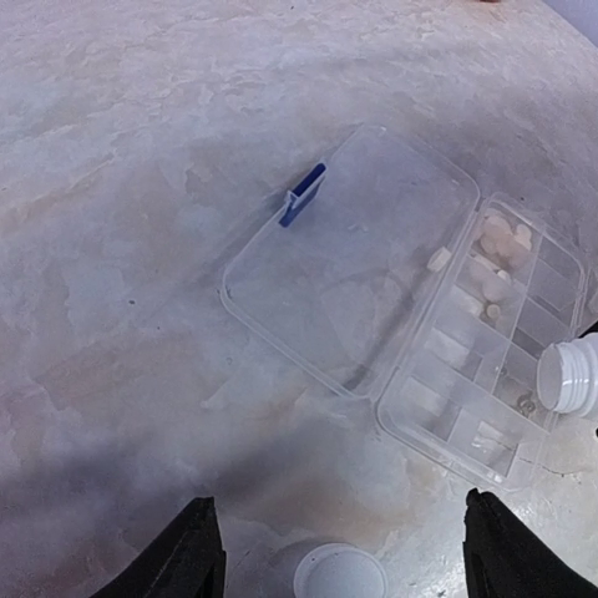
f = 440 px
how much sideways and how much vertical for the gripper to target the white cap at (339, 576)
I need it in cm. Answer in a sentence.

In the plane perpendicular to the gripper's axis, the tool must move to align with the white cap at (339, 576) by 0.1 cm left and 5.2 cm down.

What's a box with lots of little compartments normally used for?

It's used to store small items and keep them separated.

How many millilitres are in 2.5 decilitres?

There are 250 millilitres in 2.5 decilitres.

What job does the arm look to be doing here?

Sorting small items with a divided box

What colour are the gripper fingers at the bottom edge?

Black

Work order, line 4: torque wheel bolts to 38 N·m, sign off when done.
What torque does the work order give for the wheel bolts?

The wheel bolts are to be torqued to 38 N·m.

what correction lines the end effector up with the white bottle at (592, 376)? horizontal and vertical
I need it in cm. Answer in a sentence.

You point straight at the white bottle at (592, 376) after moving 8.5 cm right and 0.6 cm up.

Within 2 cm, is the end effector aimed at the blue latch at (303, 194)?

no

